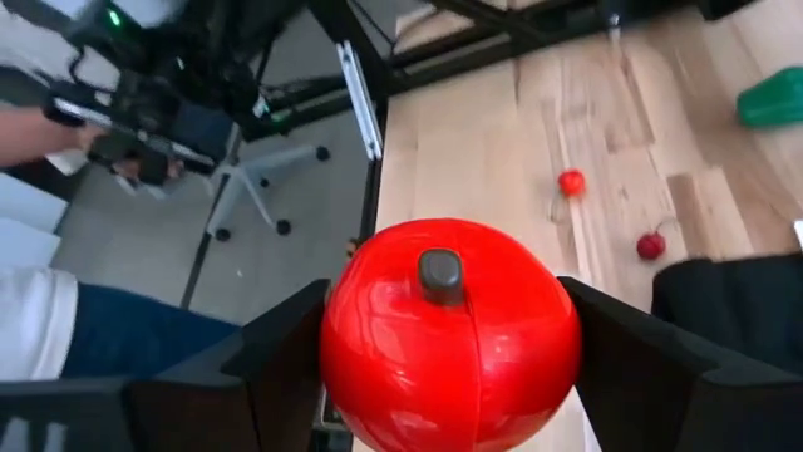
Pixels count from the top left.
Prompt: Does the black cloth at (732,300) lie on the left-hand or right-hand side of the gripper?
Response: right

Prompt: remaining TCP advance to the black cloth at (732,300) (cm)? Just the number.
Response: 16.1

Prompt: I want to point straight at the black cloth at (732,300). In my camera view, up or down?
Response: down

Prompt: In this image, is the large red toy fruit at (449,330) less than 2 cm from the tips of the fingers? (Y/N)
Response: N

